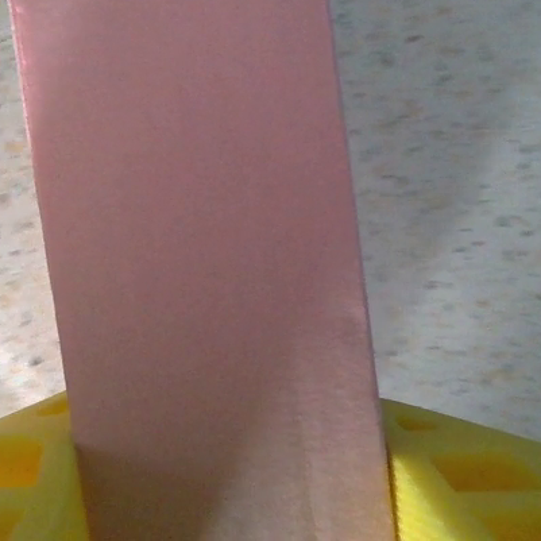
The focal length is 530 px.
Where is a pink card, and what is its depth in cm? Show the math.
Pixel: (172, 14)
Edges: (44, 236), (352, 195)
Apparent span = √((352 − 44)² + (236 − 195)²) = 311 px
Physical span ≈ 4.0 cm
Distance from the camera = focal length × physical span ÷ apparent span = 530 × 4.0 ÷ 311 = 6.8 cm
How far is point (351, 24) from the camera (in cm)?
17.8
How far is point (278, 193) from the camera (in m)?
0.067
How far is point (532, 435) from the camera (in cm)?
19.3
